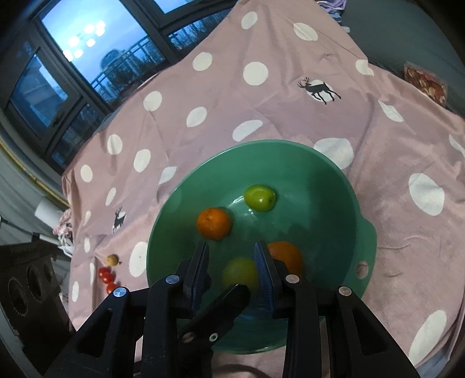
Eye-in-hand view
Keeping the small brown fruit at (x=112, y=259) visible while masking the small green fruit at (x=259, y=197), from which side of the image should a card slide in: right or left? Right.
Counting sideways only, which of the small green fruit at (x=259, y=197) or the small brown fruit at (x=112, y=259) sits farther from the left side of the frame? The small green fruit.
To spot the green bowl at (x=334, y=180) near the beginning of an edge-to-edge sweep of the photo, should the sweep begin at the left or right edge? Right.
